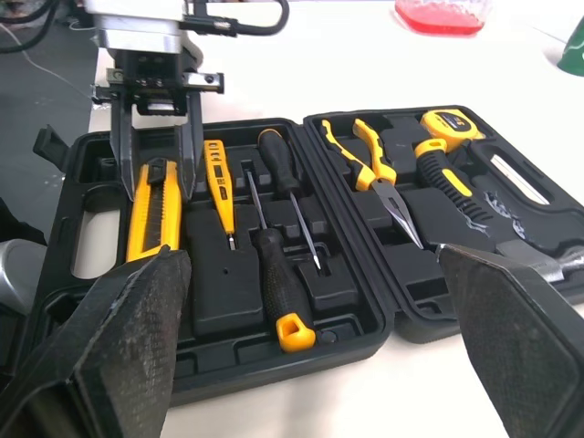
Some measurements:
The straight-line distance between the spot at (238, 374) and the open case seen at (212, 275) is 2.3 in.
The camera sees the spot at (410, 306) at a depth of 7.8 in.
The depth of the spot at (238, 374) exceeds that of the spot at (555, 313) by 4.4 in.
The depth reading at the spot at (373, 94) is 17.2 in.
